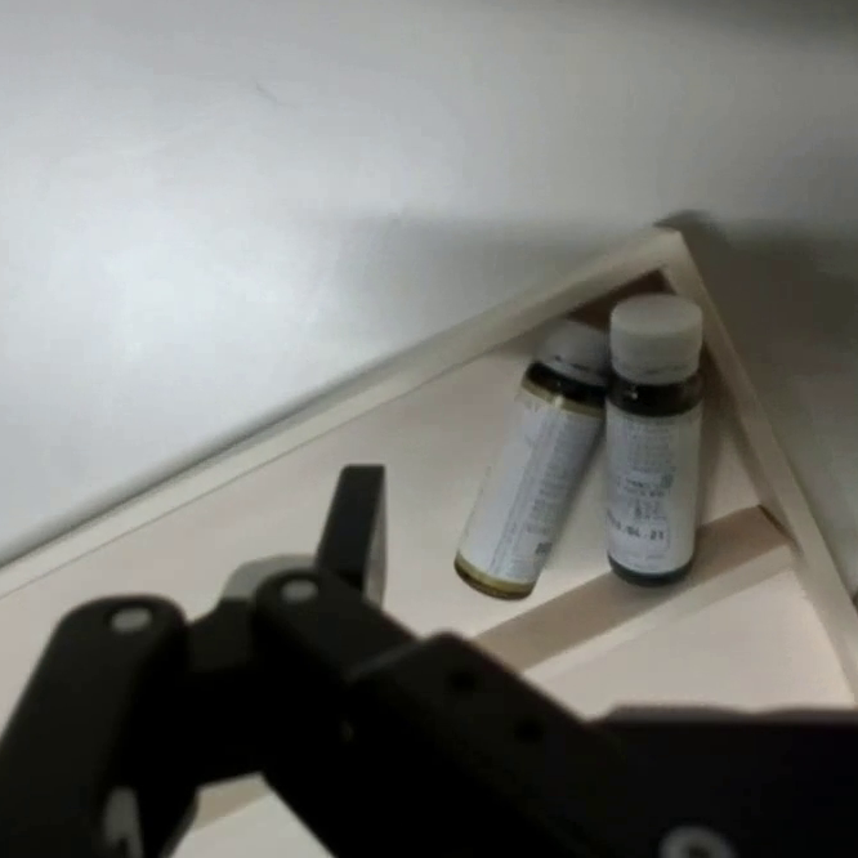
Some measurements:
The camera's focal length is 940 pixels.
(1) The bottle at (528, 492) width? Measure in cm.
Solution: ~2 cm
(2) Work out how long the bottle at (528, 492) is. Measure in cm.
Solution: ~8 cm
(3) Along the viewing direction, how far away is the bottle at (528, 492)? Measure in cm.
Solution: ~25 cm
